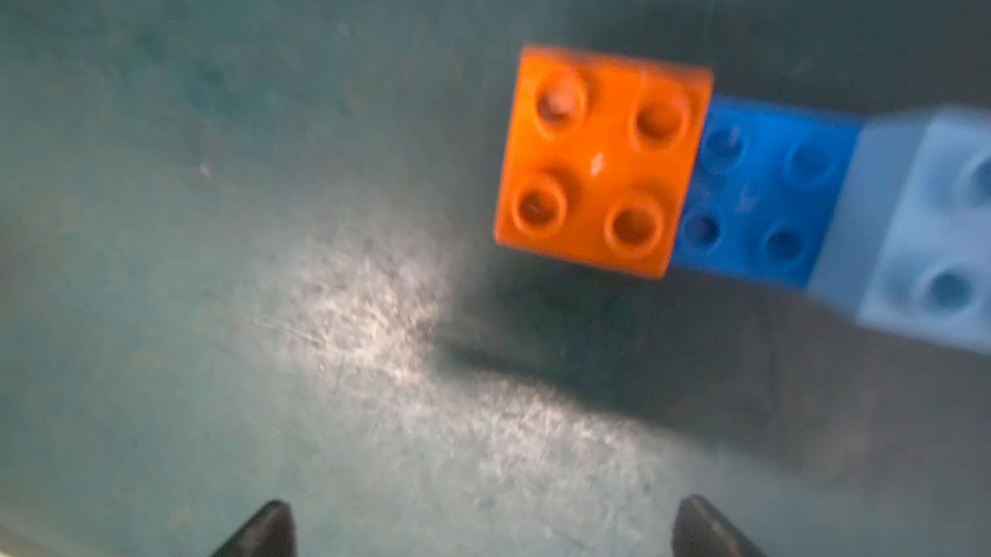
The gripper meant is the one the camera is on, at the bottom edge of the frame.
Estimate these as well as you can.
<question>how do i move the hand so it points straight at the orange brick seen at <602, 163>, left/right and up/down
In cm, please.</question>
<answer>Right by 2 cm and up by 7 cm</answer>
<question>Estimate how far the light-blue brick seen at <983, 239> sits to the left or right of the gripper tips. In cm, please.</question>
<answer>Right by 8 cm</answer>
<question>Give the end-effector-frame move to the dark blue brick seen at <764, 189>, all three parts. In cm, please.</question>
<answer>Right by 6 cm, up by 6 cm and forward by 2 cm</answer>
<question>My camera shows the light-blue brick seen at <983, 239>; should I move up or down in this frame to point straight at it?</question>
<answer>Up</answer>
